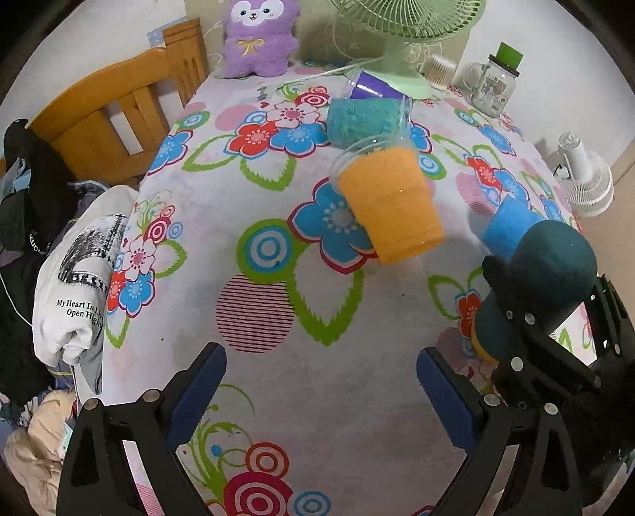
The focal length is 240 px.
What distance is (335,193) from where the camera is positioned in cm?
21.1

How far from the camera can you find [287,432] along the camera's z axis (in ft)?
0.452

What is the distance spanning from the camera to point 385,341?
0.543 ft

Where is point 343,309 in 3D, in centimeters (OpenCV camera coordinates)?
(1.7, 2.3, 17.3)

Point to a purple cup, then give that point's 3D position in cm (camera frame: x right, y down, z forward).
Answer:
(377, 85), at (6.5, -21.4, 20.6)

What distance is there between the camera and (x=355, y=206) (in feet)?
0.537

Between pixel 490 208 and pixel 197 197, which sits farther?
pixel 490 208

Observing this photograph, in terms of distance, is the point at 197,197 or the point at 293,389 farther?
the point at 197,197

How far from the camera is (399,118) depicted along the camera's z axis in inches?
6.90

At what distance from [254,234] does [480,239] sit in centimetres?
21.5

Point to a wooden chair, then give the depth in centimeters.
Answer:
(141, 118), 36.9 centimeters

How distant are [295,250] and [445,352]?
14.2 cm

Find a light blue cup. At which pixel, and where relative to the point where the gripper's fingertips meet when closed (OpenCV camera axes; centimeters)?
(512, 228), offset (17.1, -7.7, 3.3)

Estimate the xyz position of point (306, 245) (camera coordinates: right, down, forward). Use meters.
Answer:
(-0.010, -0.024, 0.189)

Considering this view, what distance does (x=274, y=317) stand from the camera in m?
0.167

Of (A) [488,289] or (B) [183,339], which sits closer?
(B) [183,339]

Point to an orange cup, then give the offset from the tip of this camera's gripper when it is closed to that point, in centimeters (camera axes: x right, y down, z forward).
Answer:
[391,206], offset (4.6, -7.9, 1.6)

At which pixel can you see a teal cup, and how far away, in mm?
(365, 121), 189 mm

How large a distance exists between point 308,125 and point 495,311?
0.892ft

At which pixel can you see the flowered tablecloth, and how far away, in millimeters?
[278, 397], 147 millimeters

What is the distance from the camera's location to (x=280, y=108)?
0.872 ft

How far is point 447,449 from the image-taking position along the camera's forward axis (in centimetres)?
13.4

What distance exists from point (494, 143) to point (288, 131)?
342 millimetres
